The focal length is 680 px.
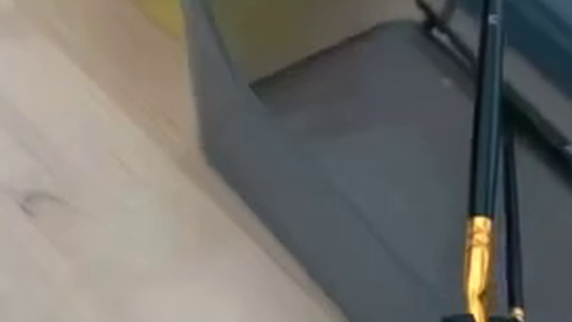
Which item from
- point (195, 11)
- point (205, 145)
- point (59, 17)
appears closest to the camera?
point (195, 11)

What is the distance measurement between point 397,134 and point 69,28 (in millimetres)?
126

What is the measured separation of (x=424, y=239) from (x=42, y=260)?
120 mm

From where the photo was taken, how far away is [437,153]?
0.842 ft

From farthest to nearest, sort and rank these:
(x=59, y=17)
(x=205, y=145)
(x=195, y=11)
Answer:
(x=59, y=17) > (x=205, y=145) > (x=195, y=11)

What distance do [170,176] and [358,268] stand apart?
0.249 ft

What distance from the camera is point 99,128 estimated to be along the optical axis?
242 mm

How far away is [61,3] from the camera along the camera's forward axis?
10.81 inches

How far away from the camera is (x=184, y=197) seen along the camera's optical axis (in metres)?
0.230

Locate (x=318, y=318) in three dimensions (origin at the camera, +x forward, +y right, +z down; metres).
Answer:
(0.209, 0.010, 0.049)

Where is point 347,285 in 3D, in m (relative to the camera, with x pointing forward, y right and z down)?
(0.202, 0.019, 0.038)

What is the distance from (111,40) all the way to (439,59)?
130mm

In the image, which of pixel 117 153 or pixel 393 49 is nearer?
pixel 117 153

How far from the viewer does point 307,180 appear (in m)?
0.188

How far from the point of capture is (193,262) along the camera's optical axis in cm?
21.6

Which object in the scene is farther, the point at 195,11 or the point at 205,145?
the point at 205,145

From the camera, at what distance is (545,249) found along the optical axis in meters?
0.236

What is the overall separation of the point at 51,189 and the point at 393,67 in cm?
13.7

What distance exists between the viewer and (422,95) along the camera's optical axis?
274 millimetres

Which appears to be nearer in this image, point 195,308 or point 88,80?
point 195,308

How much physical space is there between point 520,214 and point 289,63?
0.107 metres

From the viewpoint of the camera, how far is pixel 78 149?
236 millimetres

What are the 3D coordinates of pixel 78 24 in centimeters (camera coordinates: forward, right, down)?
(26.9, -7.4, -4.9)
